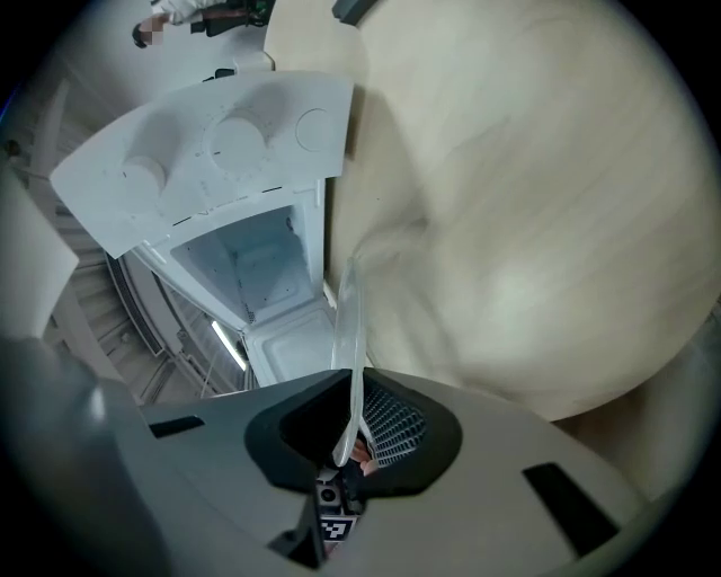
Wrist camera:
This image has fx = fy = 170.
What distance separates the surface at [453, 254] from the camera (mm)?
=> Roughly 114 mm from the viewpoint.
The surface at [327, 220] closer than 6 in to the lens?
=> Nope
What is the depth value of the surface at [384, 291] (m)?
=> Approximately 0.215 m.
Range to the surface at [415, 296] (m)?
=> 0.169 m or so.
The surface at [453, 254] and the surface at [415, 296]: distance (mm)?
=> ~66 mm
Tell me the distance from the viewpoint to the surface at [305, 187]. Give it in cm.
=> 18.2 cm from the camera.
